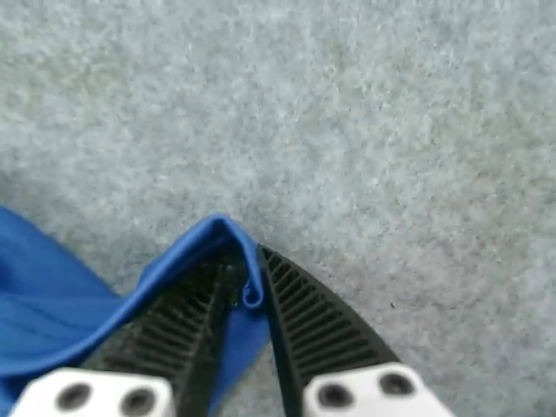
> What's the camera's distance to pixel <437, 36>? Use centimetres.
That's 12.5 centimetres.
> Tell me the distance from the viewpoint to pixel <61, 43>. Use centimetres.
Around 11.0 centimetres.
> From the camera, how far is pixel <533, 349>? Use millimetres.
The camera is 141 millimetres from pixel <533, 349>.
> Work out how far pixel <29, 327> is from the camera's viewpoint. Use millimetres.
Pixel <29, 327> sits about 107 millimetres away.
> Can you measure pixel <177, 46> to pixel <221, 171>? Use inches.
Roughly 1.5 inches in a straight line.
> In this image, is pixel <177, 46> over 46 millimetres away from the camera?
Yes
